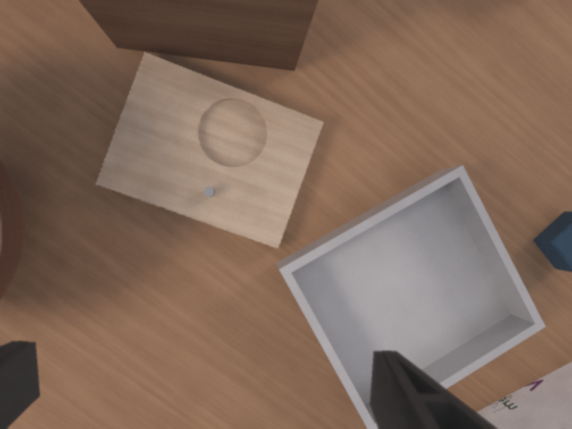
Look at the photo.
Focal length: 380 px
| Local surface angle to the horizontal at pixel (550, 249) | 89 deg |
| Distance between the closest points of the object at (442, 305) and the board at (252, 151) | 0.9 centimetres |
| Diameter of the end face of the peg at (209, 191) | 0.6 centimetres |
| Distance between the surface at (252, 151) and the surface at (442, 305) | 16.9 centimetres |
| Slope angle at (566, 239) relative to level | 1 deg |
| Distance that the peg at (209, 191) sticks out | 0.8 centimetres |
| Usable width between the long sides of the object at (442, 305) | 10.9 centimetres |
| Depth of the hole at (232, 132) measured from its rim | 0.5 centimetres |
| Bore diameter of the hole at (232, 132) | 4.4 centimetres |
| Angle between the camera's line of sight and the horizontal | 84 deg |
